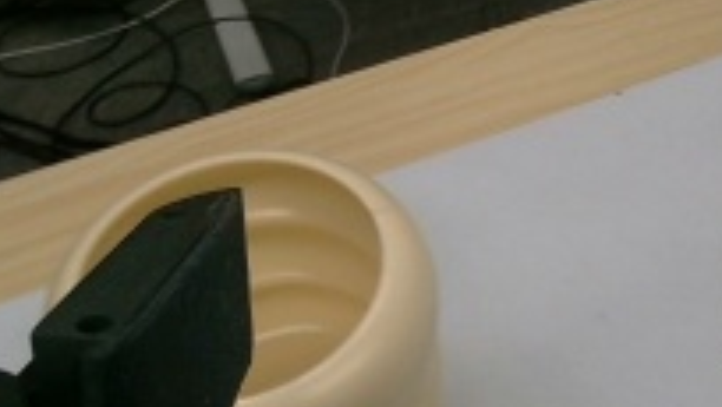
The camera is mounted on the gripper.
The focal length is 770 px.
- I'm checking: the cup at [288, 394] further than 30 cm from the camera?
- no
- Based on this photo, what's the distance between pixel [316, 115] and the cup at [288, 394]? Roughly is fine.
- Around 25 cm, point to point.
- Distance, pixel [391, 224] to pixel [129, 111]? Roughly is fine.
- Best guess: 125 cm.
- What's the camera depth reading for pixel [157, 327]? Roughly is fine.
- 8 cm or so.
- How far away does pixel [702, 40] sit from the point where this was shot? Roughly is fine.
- The camera is 42 cm from pixel [702, 40].
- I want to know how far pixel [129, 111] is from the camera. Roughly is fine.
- It's roughly 138 cm from the lens.
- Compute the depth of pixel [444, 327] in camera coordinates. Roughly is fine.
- Pixel [444, 327] sits about 29 cm away.
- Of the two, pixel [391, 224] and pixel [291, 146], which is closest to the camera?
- I'd say pixel [391, 224].
